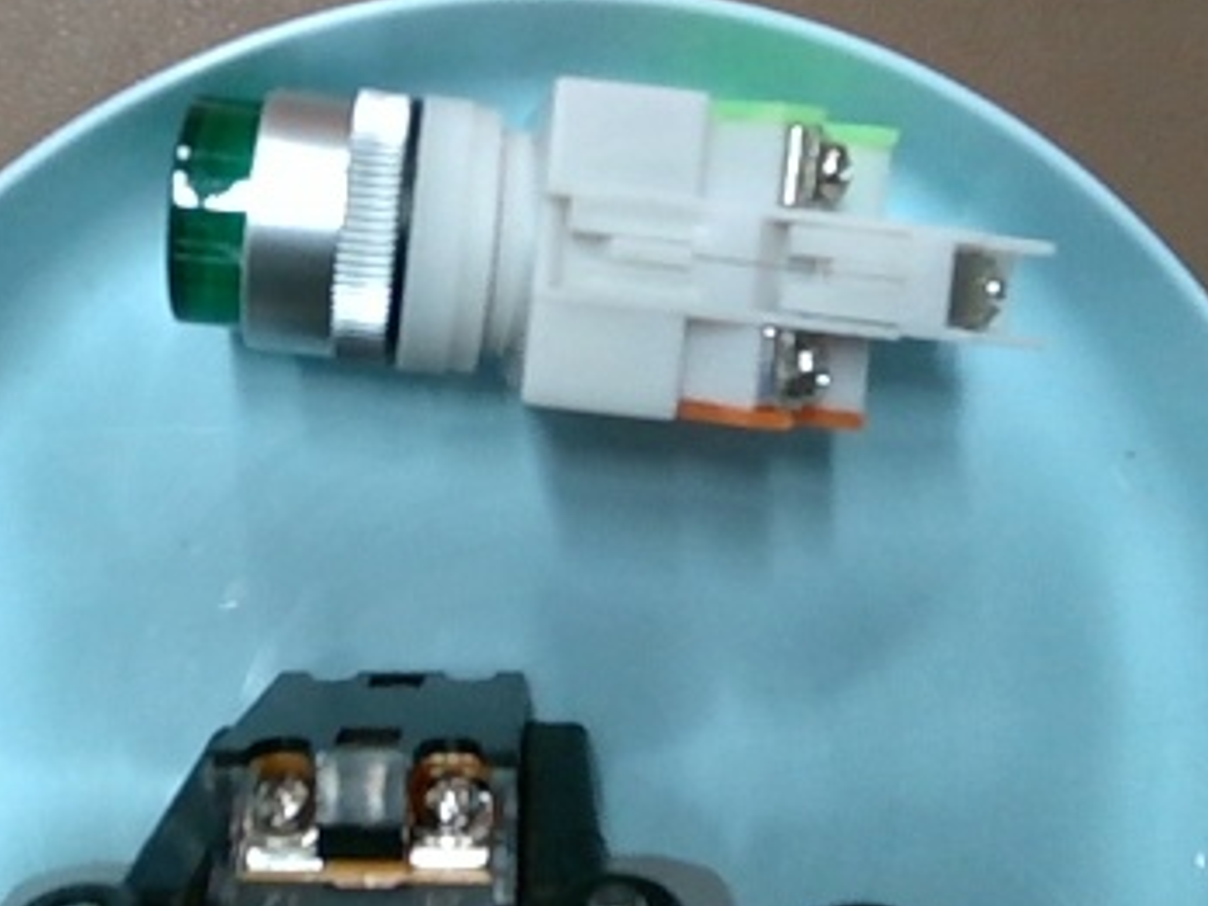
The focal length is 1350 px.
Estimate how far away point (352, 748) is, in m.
0.136
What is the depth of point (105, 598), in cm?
15.5
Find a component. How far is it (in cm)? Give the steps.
Location: (664, 255)
Opposite edges: (171, 199), (1009, 292)
Span in pixels = √((1009 − 171)² + (292 − 199)²) = 843 px
Physical span ≈ 8.1 cm
Depth = focal length × physical span / span in pixels = 1350 × 8.1 / 843 = 13.0 cm
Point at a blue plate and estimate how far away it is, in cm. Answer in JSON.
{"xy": [997, 664], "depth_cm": 16.1}
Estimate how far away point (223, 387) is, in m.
0.155
